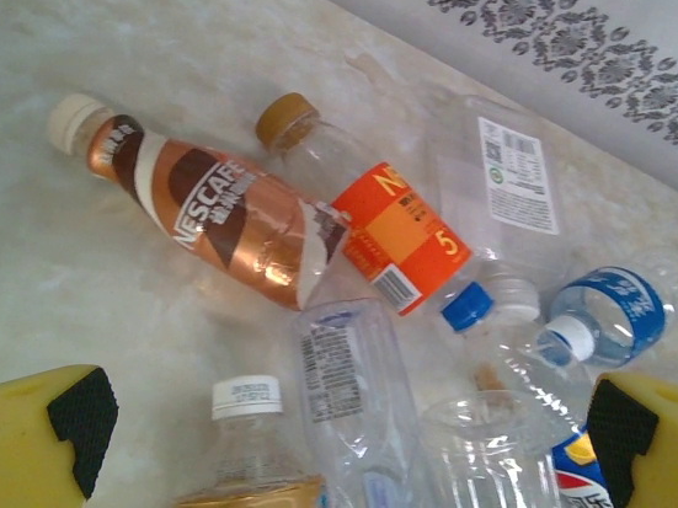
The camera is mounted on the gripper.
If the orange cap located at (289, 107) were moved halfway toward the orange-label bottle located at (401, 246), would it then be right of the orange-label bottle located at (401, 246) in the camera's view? No
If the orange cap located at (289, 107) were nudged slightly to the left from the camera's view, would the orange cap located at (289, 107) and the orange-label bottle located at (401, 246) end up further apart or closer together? Further apart
